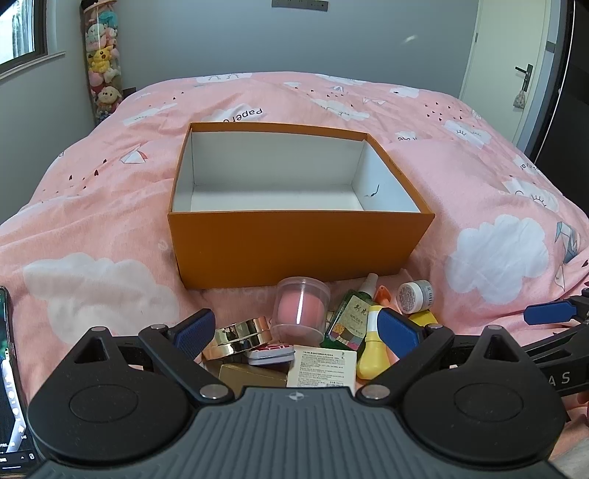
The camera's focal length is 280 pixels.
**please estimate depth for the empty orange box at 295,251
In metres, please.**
Roughly 0.289 meters.

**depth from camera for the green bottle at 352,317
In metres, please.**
I'd estimate 0.300 meters.

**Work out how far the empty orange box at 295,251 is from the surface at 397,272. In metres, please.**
Around 0.169 meters.

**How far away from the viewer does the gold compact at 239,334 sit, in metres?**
Maybe 0.249 meters.

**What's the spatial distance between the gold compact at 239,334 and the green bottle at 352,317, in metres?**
Best guess: 0.128 meters.

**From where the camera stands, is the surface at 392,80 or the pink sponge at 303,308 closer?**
Looks like the pink sponge at 303,308.

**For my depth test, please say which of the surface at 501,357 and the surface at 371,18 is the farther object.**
The surface at 371,18 sits farther back.

